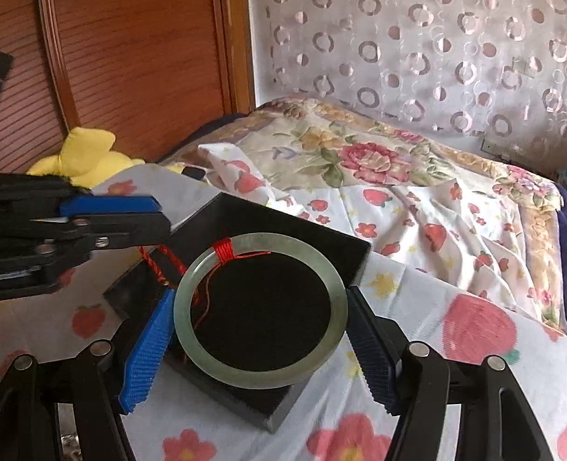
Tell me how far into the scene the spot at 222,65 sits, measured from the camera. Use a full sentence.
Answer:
The spot at 222,65 is at a depth of 1065 mm.
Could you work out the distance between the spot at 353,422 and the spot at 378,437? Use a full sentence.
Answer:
The vector from the spot at 353,422 to the spot at 378,437 has a length of 21 mm.
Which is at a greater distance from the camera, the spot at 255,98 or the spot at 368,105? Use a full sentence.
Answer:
When the spot at 255,98 and the spot at 368,105 are compared by camera distance, the farther is the spot at 255,98.
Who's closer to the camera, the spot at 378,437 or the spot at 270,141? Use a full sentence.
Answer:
Comparing the spot at 378,437 with the spot at 270,141, the nearer to the camera is the spot at 378,437.
